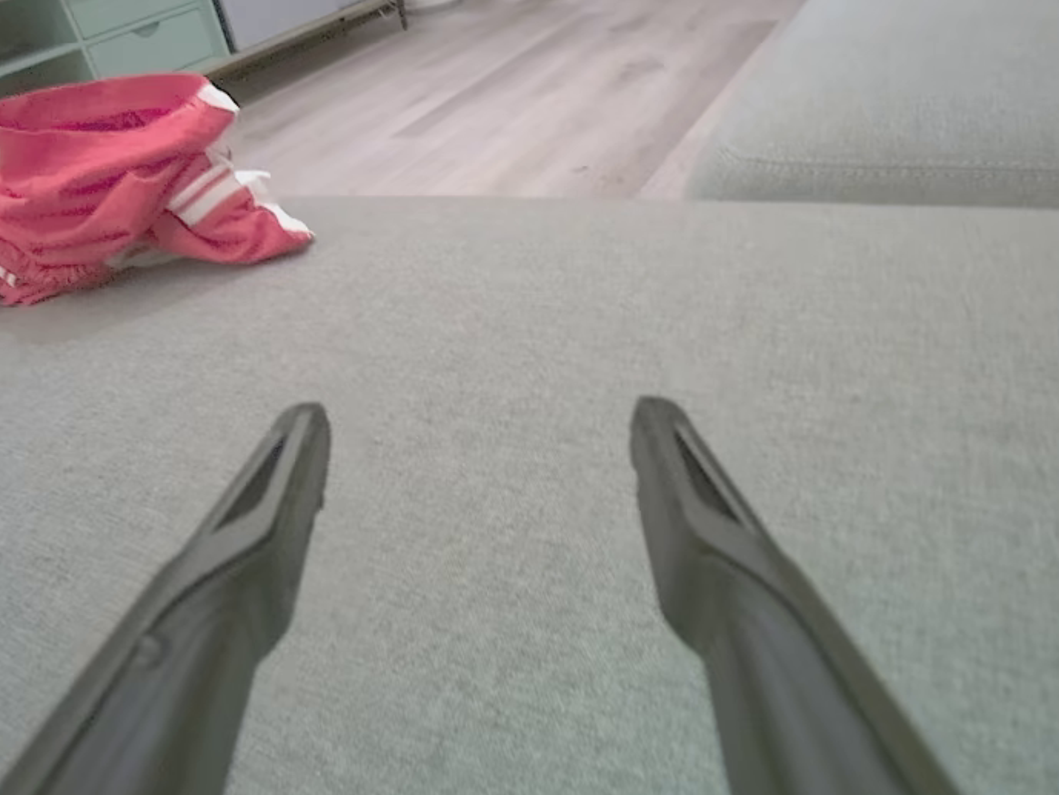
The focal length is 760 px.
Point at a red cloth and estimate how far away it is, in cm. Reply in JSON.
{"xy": [116, 188], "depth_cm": 37.7}
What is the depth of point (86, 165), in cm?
39.2
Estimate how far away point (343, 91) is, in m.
2.367
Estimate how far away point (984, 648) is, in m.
0.156
